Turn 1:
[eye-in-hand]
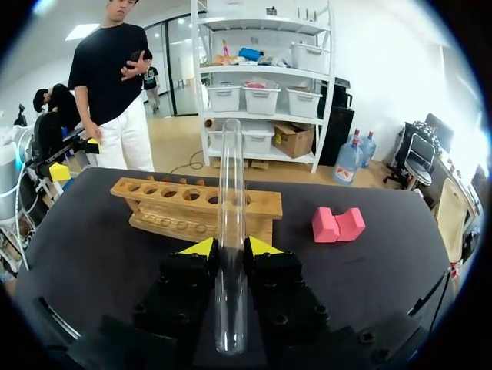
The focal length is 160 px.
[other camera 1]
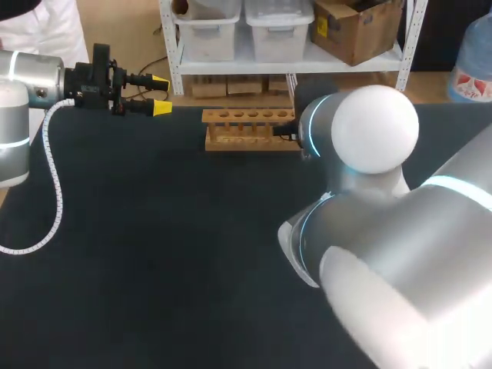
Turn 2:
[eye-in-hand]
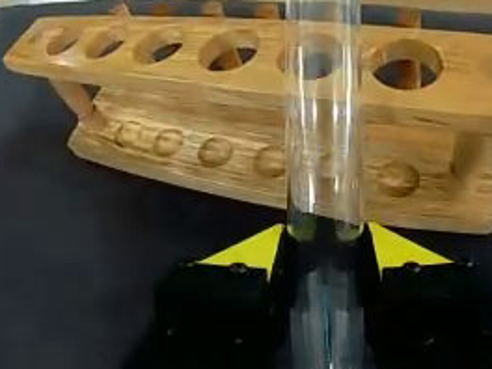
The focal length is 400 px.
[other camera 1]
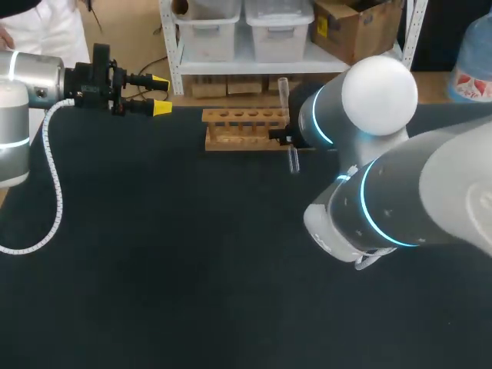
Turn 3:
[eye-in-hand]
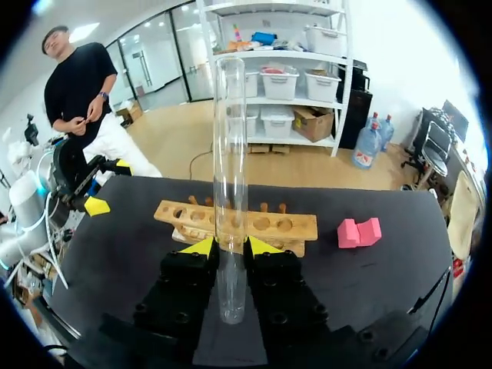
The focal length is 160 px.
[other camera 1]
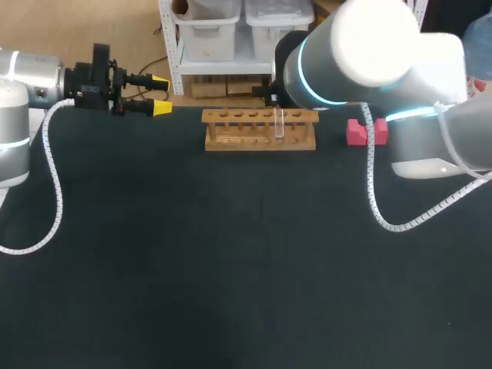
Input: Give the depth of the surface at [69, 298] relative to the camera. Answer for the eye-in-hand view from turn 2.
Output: about 19.7 centimetres
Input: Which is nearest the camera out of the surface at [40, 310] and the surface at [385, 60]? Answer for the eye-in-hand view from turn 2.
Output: the surface at [385, 60]
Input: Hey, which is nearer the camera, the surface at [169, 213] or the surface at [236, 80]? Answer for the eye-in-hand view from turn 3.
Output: the surface at [236, 80]
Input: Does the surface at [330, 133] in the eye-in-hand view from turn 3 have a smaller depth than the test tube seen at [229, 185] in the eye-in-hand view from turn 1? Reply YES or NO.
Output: NO
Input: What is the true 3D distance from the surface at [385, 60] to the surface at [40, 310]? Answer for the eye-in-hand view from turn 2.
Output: about 21.8 centimetres
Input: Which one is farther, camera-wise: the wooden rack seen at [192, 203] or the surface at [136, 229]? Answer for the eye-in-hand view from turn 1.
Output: the surface at [136, 229]
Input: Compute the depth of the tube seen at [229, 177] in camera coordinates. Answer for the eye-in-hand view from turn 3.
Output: about 10.3 centimetres
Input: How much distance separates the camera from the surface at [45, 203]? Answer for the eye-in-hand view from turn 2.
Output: about 23.2 centimetres
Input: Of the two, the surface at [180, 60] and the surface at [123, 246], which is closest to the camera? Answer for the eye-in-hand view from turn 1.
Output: the surface at [123, 246]
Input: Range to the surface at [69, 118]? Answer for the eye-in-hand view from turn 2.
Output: about 26.4 centimetres
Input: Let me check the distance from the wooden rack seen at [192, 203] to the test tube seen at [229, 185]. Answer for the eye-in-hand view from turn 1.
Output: about 7.2 centimetres
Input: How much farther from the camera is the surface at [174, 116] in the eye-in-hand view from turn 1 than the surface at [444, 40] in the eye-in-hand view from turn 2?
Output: 319.0 centimetres
